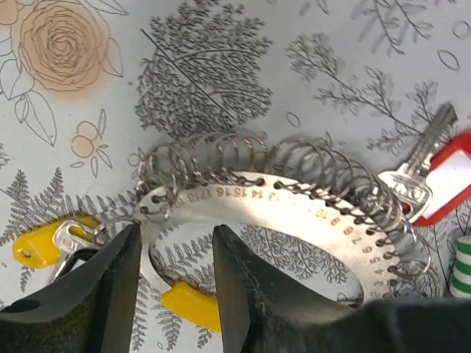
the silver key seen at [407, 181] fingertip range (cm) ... 10.6
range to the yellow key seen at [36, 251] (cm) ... 20.1
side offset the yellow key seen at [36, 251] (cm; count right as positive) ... -7.2
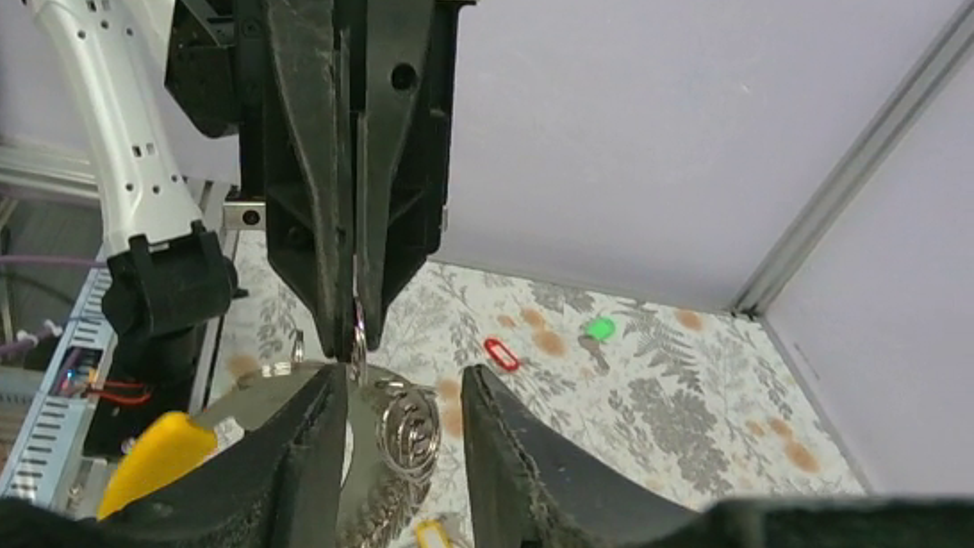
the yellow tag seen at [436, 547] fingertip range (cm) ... 44.7
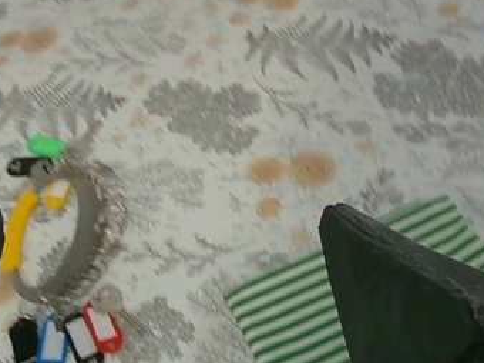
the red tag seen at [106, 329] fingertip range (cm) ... 31.3
